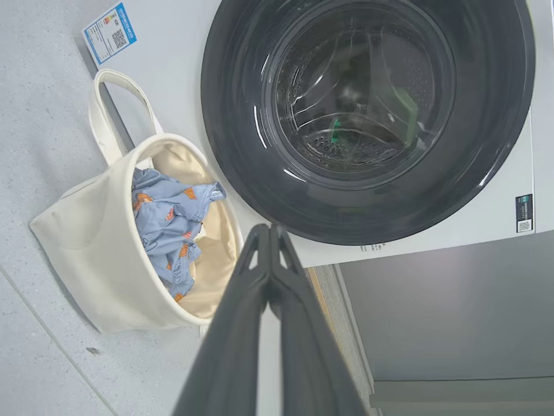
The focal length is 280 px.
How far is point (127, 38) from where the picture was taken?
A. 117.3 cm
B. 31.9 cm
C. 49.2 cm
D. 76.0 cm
C

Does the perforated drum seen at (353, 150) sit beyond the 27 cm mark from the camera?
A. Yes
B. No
A

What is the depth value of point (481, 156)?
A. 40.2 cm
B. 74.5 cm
A

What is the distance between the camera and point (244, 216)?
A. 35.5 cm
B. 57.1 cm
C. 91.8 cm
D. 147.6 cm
B

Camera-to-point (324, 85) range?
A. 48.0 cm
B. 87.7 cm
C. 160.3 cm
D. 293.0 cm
A

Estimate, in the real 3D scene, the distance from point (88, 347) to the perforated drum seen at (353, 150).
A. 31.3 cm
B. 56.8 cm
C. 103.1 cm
B

